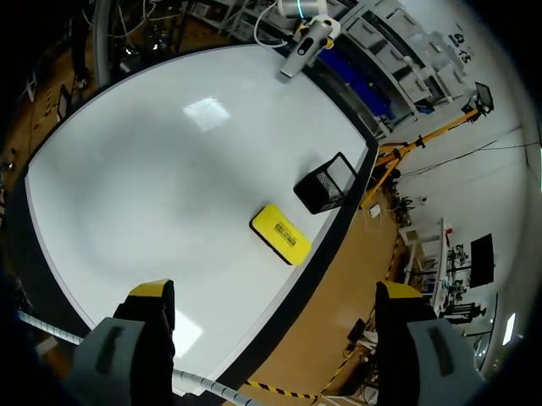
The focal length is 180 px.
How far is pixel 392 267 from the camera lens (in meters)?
1.81

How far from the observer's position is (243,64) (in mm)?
397

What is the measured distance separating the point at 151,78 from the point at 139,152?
219mm

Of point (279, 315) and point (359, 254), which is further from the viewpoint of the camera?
point (359, 254)

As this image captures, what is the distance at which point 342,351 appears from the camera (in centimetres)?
119.3

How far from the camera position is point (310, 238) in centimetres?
34.5

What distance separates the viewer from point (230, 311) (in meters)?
0.24

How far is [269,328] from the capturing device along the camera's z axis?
261mm

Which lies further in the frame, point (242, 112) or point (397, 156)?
point (397, 156)

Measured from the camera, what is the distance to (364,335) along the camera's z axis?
129.4 centimetres

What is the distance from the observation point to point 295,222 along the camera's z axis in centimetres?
33.9

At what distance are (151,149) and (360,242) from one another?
177.3 cm

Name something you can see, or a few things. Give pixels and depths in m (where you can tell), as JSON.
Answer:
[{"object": "eraser", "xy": [281, 233], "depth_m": 0.288}, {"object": "holder", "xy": [325, 183], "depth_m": 0.290}, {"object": "distant probe", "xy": [299, 52]}]

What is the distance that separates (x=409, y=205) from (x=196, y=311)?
3106mm

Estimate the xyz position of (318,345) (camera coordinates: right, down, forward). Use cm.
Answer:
(35.6, 113.7, 110.7)

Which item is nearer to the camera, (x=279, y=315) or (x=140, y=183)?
(x=140, y=183)

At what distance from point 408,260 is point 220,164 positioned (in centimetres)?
293.9

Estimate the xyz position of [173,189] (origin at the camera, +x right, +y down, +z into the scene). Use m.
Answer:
(-0.160, -0.028, 0.246)
